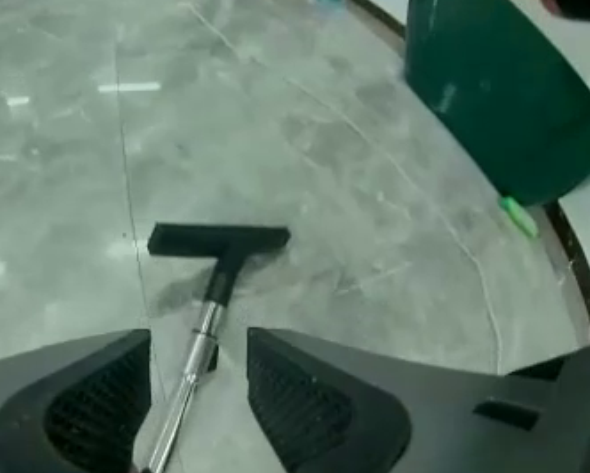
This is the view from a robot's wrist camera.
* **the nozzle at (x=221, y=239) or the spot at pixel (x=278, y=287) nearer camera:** the nozzle at (x=221, y=239)
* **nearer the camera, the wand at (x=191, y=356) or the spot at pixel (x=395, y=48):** the wand at (x=191, y=356)
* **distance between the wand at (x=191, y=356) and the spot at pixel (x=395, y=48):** 1898 mm
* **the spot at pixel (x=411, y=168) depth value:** 853 mm
